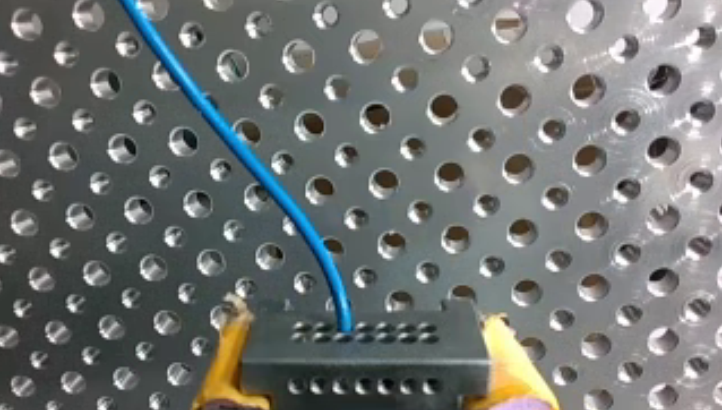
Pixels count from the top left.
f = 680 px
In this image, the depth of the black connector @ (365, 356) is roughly 11 centimetres.
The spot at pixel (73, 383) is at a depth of 24 centimetres.
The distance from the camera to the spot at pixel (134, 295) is 23 centimetres.
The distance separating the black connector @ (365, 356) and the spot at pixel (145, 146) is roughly 13 centimetres.
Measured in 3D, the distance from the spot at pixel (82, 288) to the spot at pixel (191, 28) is 10 centimetres.
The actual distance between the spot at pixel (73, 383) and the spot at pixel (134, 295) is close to 4 centimetres.
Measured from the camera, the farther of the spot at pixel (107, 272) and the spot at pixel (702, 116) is the spot at pixel (107, 272).
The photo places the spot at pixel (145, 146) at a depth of 21 centimetres.
